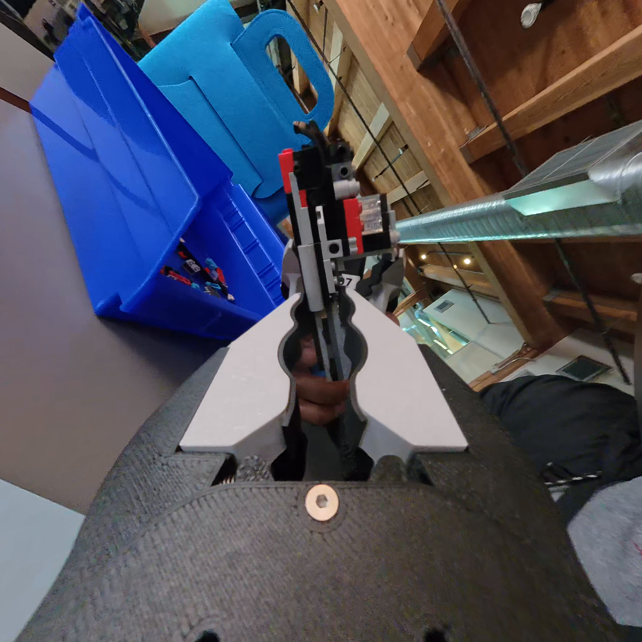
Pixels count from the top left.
the spot at (364, 82) distance from lens - 4.71m
the spot at (560, 304) distance from the spot at (433, 31) - 3.53m
far object the spot at (378, 324) vs the spot at (579, 116) - the spot at (579, 116)
depth to the spot at (433, 31) - 2.66m
farthest of the spot at (560, 304) and the spot at (317, 376) - the spot at (560, 304)
line length the spot at (317, 376) to the spot at (378, 324) - 0.12m
